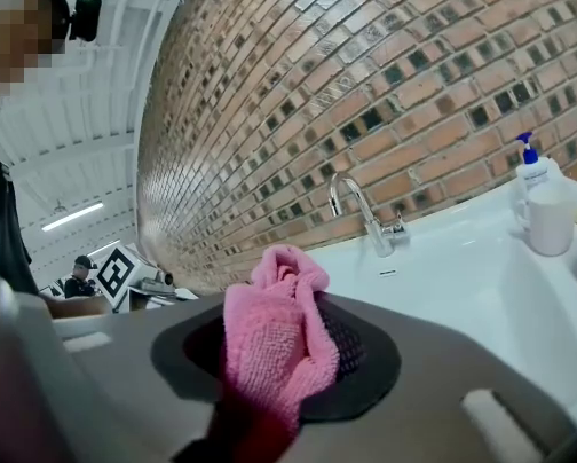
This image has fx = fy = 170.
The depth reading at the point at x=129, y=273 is 8 inches.
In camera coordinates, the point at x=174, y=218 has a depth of 60 inches.
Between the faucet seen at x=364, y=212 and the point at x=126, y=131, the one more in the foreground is the faucet seen at x=364, y=212.
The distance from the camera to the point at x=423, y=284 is 13 inches.
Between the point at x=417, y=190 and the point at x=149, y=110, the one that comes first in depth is the point at x=417, y=190.
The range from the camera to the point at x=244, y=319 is 3 inches.
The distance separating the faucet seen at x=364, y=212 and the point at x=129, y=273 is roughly 20 inches.
